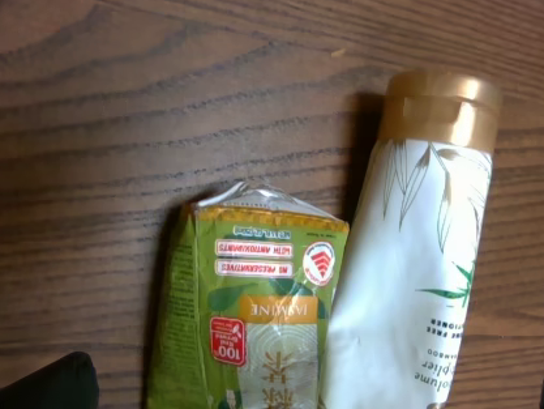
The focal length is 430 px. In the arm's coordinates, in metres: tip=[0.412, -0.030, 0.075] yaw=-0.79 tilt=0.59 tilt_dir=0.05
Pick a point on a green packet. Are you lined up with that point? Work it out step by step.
Green packet: pixel (256, 243)
Going straight down, the gripper lands at: (257, 333)
Gap right in the picture ~ -0.001 m
Gap up in the picture ~ 0.028 m
Picture right, in the arm's axes = (cos(yaw), sin(yaw)) = (cos(-0.79), sin(-0.79)) = (0.704, -0.710)
Picture up, in the arm's axes = (-sin(yaw), cos(yaw)) = (0.710, 0.704)
Move = gap right * picture right + gap up * picture up = -0.001 * (0.704, -0.710) + 0.028 * (0.710, 0.704) = (0.019, 0.020) m
Goal = tip + move = (0.412, -0.030) + (0.019, 0.020) = (0.431, -0.010) m
Length of the move = sqrt(0.019**2 + 0.020**2) = 0.028 m
Lined up (within 0.02 m)? 0.028 >= 0.02, so no
